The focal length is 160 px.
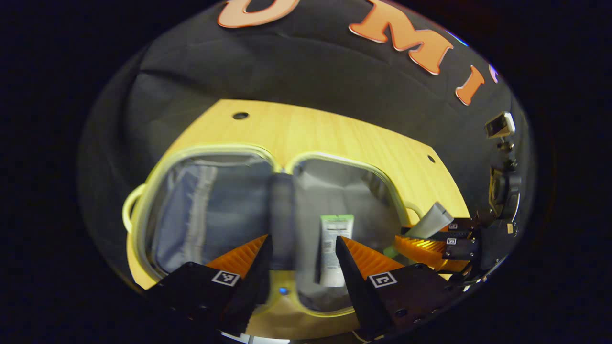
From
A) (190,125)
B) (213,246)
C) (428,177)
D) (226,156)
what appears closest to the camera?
(213,246)

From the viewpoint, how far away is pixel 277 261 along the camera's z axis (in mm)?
142

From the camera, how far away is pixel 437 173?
51.8 cm

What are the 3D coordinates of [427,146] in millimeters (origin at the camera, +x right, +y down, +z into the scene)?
(717, -187, 680)

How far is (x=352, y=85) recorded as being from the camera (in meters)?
0.44

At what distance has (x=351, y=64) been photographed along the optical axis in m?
0.36

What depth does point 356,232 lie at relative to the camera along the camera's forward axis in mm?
257

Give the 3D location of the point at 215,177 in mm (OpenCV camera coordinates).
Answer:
(-148, 6, 221)

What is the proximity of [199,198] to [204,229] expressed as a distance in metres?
0.06

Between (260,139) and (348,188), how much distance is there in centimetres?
25.3

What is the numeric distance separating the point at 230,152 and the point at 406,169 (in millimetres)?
526

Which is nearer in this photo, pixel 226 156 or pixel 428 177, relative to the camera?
pixel 226 156

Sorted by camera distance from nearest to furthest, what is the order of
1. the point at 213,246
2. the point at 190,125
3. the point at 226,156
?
the point at 213,246 → the point at 226,156 → the point at 190,125

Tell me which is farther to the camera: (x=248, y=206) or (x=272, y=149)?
(x=272, y=149)

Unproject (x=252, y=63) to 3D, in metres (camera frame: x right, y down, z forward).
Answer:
(-0.168, -0.402, 0.339)

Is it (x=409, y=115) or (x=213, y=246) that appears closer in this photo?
(x=213, y=246)

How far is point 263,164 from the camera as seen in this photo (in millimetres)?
249

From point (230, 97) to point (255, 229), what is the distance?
545mm

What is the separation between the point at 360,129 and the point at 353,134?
67 mm

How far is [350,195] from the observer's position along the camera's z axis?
0.31 m

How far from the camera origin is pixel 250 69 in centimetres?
36.3

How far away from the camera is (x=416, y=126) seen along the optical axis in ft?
1.91

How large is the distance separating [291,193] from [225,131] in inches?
11.53
